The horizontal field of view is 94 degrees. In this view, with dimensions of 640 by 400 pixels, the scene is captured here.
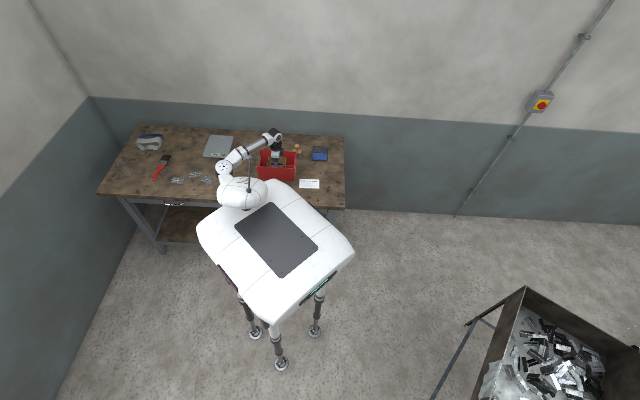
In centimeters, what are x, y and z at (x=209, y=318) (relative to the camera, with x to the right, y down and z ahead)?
(-82.6, 88.6, 224.8)

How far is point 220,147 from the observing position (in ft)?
6.755

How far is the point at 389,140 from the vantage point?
2247 mm

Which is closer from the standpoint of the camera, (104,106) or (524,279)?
(104,106)

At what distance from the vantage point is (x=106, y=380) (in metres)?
1.974

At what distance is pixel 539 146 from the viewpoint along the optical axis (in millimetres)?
2251

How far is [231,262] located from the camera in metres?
1.072

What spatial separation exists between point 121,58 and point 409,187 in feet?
7.501

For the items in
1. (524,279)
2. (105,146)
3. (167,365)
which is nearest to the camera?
(167,365)

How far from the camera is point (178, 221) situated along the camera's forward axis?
2461 mm

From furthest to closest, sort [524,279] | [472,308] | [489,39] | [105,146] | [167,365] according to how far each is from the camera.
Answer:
1. [524,279]
2. [472,308]
3. [105,146]
4. [167,365]
5. [489,39]

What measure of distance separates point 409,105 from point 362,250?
1.289 meters

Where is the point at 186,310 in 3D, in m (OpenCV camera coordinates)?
(-1.009, 0.836, 2.273)

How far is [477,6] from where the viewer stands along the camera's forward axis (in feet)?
5.033

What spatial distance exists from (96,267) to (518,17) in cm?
310.1

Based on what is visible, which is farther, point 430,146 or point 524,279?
point 524,279

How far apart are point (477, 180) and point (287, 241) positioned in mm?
2083

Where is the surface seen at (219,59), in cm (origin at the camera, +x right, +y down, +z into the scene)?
(-59.9, -83.8, 179.3)

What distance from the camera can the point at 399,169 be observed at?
248.9cm

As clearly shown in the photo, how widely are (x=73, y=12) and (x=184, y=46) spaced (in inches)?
22.25

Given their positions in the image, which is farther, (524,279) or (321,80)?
(524,279)

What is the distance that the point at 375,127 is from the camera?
2156mm

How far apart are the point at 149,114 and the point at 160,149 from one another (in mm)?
301
